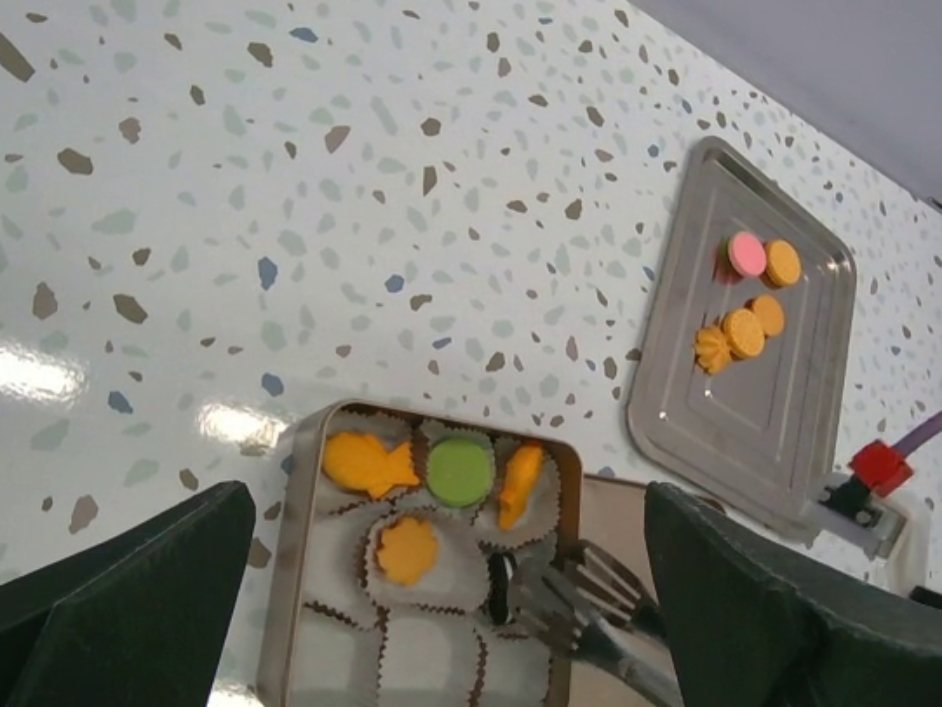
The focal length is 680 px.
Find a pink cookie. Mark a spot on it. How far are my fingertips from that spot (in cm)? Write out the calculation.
Where the fingertips would meet: at (445, 494), depth ≈ 14.8 cm
Pink cookie: at (744, 246), depth ≈ 66.0 cm
Ahead = object depth - fingertip depth = 66.0 - 14.8 = 51.2 cm
Right of the fingertips ≈ 26.3 cm
Down from the fingertips ≈ -15.6 cm
Distance = √(ahead² + right² + down²) = √(51.2² + 26.3² + (-15.6)²) = 59.6 cm
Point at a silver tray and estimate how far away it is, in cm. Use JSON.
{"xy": [747, 432], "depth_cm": 63.6}
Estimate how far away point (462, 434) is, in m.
0.457
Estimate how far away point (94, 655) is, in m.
0.087
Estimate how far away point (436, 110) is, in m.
0.527
